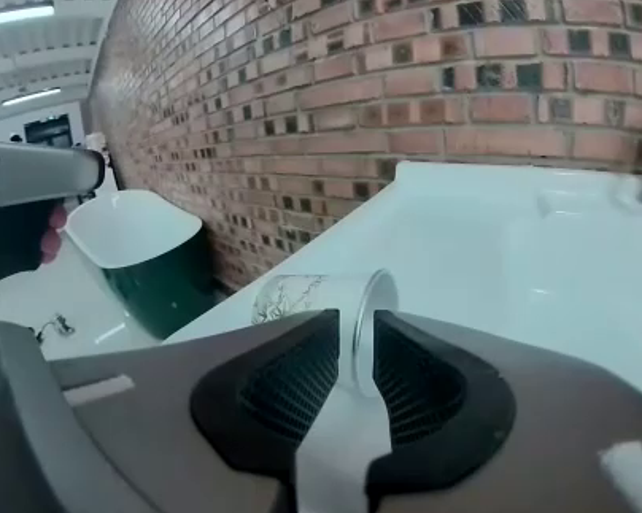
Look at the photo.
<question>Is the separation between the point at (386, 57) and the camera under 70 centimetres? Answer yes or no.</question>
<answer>Yes</answer>
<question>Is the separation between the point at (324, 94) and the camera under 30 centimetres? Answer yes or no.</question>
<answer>No</answer>
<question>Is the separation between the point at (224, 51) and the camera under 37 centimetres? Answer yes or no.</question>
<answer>No</answer>
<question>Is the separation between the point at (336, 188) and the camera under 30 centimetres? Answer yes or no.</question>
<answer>No</answer>
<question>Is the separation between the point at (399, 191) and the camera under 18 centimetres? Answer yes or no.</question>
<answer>No</answer>
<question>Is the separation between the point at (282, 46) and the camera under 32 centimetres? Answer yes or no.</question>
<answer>No</answer>
